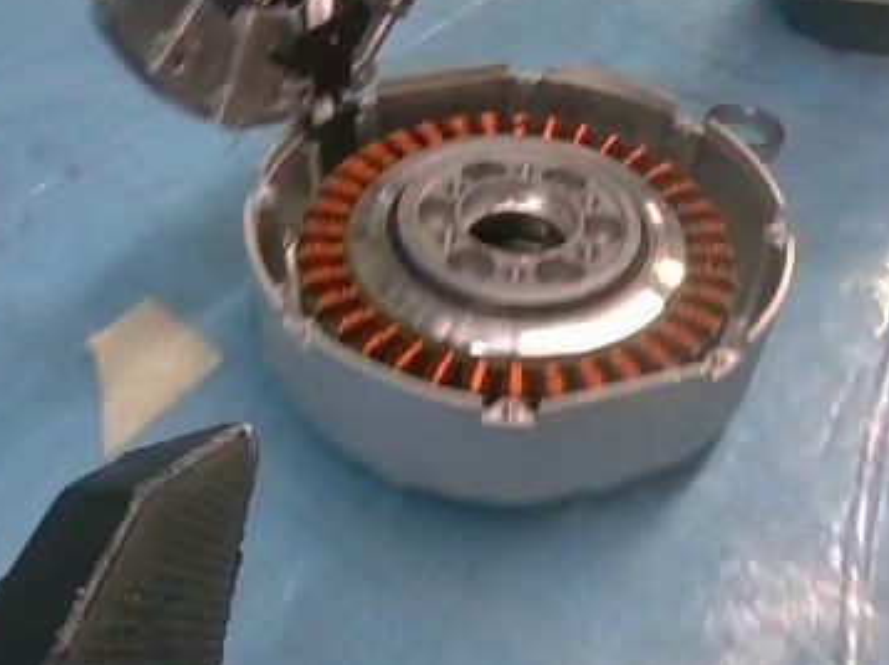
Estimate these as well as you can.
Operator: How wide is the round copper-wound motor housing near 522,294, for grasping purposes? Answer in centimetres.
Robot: I'd put it at 9 centimetres.
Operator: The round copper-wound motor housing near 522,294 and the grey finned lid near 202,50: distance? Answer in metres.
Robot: Around 0.07 metres.
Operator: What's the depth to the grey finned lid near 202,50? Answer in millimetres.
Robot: Close to 159 millimetres.
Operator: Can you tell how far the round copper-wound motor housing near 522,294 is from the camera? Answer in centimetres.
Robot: 16 centimetres, roughly.
